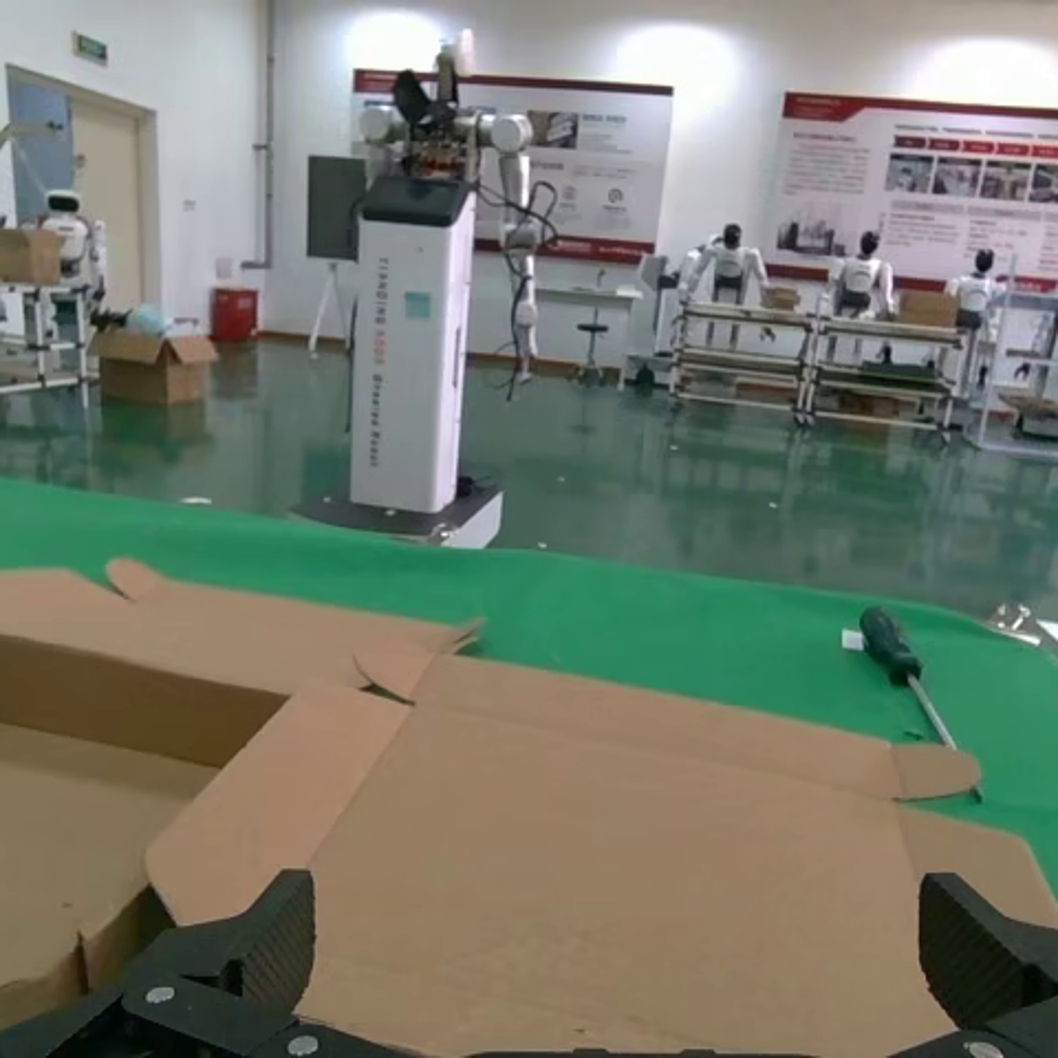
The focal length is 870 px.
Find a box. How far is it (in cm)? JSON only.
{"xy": [146, 369], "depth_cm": 509.2}
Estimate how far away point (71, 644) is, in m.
0.476
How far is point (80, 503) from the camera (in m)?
0.857
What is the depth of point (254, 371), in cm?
604.6
